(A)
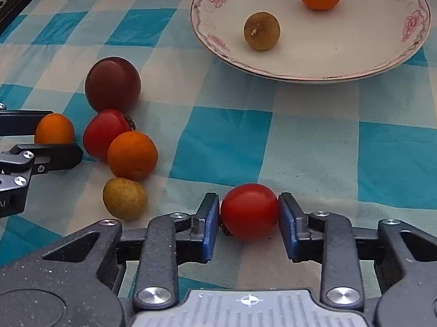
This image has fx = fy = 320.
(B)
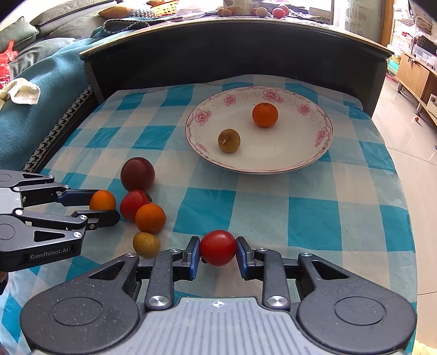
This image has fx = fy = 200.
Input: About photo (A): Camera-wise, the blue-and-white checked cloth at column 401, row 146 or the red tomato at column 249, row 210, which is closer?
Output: the red tomato
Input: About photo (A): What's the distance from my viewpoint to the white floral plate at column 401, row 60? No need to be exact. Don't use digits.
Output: eighteen centimetres
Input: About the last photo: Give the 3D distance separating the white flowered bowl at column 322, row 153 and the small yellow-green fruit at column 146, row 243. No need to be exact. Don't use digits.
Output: nineteen centimetres
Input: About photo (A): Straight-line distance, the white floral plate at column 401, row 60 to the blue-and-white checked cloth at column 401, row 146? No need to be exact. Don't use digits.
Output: five centimetres
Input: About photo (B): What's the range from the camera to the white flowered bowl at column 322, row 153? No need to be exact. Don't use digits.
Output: nineteen centimetres
